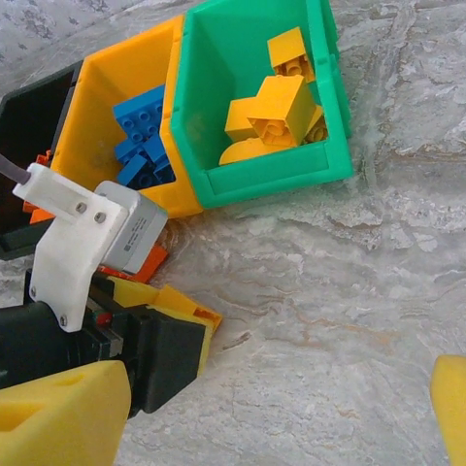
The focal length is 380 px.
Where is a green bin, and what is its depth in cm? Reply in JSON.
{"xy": [223, 62], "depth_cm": 37.1}
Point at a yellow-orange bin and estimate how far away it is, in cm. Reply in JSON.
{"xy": [140, 63], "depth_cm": 37.3}
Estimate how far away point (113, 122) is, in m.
0.385
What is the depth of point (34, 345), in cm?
17.6
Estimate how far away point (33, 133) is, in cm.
43.5
